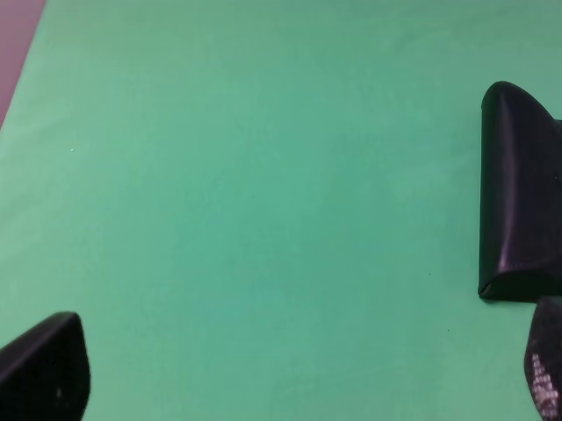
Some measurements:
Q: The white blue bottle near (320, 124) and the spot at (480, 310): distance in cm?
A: I can't spot any white blue bottle.
Q: Give the pixel coordinates of a flat black case.
A: (519, 202)
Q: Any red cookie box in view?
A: No
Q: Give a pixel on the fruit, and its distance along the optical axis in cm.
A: No fruit in view, so I can't say.
